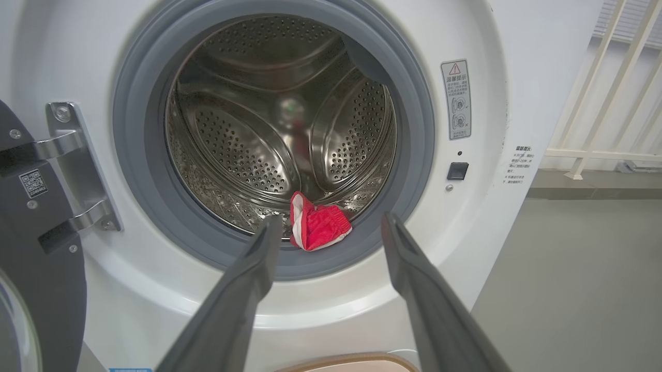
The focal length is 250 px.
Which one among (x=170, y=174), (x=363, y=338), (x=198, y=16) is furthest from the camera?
(x=363, y=338)

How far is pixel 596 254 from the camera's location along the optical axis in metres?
1.037

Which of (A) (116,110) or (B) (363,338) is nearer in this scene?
(A) (116,110)

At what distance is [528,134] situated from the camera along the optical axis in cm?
26.1

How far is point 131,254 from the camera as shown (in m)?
0.311

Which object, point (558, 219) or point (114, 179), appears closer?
point (114, 179)

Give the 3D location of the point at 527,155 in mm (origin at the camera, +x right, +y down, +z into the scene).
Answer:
(217, -47, 274)

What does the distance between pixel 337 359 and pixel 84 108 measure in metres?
0.493

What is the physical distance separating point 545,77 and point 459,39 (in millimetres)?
95

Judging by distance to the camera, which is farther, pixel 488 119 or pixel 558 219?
pixel 558 219

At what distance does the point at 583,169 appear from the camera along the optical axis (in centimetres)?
132.9

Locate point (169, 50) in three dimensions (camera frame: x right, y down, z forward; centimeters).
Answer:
(-14.8, -13.5, 22.3)

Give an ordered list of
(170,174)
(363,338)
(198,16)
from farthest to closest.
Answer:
1. (363,338)
2. (170,174)
3. (198,16)

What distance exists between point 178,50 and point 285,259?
0.890ft

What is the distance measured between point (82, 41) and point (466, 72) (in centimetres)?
34.3

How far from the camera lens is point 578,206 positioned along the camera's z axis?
4.352ft

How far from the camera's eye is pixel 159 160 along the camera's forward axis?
273 mm

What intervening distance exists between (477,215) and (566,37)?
0.198 m

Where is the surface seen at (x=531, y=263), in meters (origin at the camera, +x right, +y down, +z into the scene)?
(0.773, 0.254, 0.950)

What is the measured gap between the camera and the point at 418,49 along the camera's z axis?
0.224 meters

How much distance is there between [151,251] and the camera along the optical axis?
0.313 m

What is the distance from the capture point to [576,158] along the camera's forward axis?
129.5cm

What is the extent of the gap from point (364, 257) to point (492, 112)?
0.762 feet
